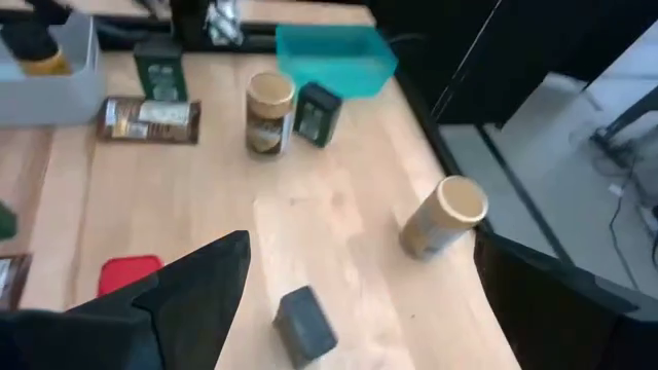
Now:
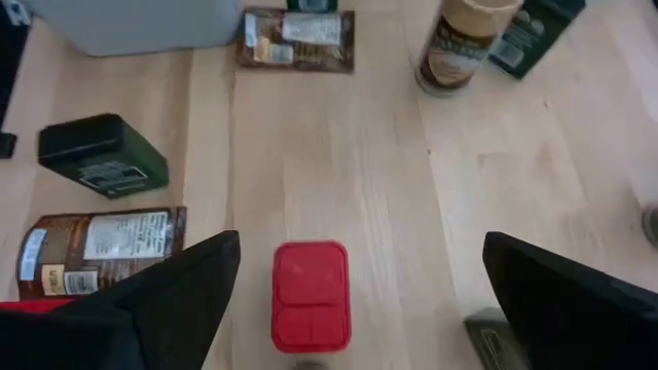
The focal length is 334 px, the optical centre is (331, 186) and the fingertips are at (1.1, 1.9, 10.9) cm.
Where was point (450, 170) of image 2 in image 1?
[270, 211]
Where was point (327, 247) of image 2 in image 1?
[146, 259]
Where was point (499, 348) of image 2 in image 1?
[289, 321]
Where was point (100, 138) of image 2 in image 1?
out of view
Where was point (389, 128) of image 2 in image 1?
[223, 184]
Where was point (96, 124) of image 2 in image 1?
out of view
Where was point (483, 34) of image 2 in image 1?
[274, 117]
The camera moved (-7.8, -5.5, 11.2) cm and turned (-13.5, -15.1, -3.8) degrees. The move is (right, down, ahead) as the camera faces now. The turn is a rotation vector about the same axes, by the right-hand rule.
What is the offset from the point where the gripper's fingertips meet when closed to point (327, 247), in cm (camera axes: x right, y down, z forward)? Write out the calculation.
In image 1: (146, 259)
Lens distortion: small
Without the rotation = (146, 259) rotated by (13.5, 15.1, 3.8) degrees = (249, 167)
Disparity in y = 167 - 247 = -80 px
Pixels from centre = 167 - 186 = -19 px
Depth = (focal length × move down - pixels from centre × move ahead) / disparity = (334 × (-5.5) - (-19) × 11.2) / (-80) = (-1837 - (-212.8)) / (-80) = -1624.2 / (-80) = 20.3 cm
Right of the camera = (x - centre x) × depth / focal length = (327 - 331) × 20.3 / 334 = -0.2 cm
Down from the camera = (y - centre y) × depth / focal length = (247 - 186) × 20.3 / 334 = 3.7 cm
From the fingertips = (right, down, depth) - fingertips = (-0.2, 3.7, 20.3) - (1.1, 1.9, 10.9) = (-1.3, 1.8, 9.4) cm
Between the fingers? no
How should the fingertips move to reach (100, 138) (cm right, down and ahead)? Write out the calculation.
In image 1: out of view, so can't triangulate
Depth ≈ 23.4 cm
Right of the camera ≈ -16.4 cm
Down from the camera ≈ -3.4 cm
From the fingertips = (right, down, depth) - fingertips = (-16.4, -3.4, 23.4) - (1.1, 1.9, 10.9) = (-17.5, -5.3, 12.5) cm
Between the fingers? no
